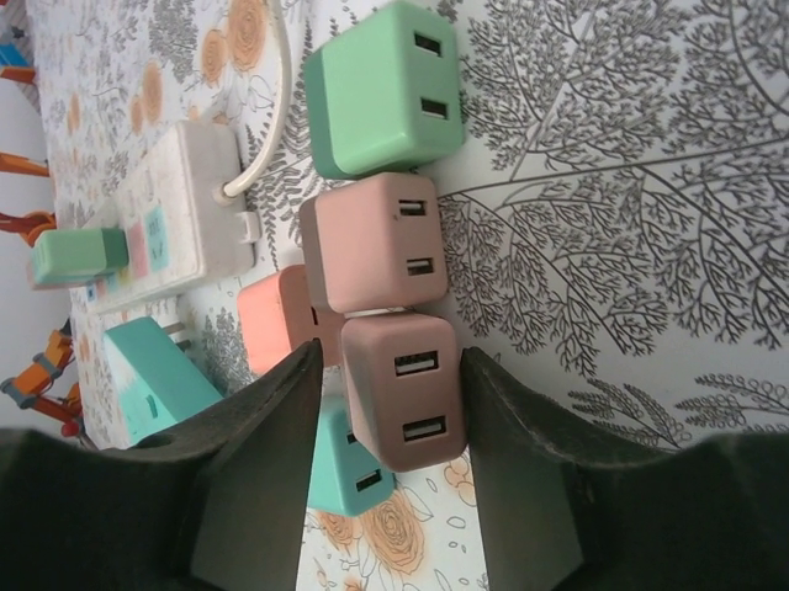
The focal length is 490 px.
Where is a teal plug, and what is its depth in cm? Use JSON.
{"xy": [382, 85], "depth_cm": 13.2}
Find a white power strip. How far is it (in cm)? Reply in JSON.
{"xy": [188, 240], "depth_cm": 23.9}
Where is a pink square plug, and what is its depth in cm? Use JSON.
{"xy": [401, 363], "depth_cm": 13.2}
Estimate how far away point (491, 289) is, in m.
0.146
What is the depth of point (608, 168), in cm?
11.6
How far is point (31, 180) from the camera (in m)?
0.742
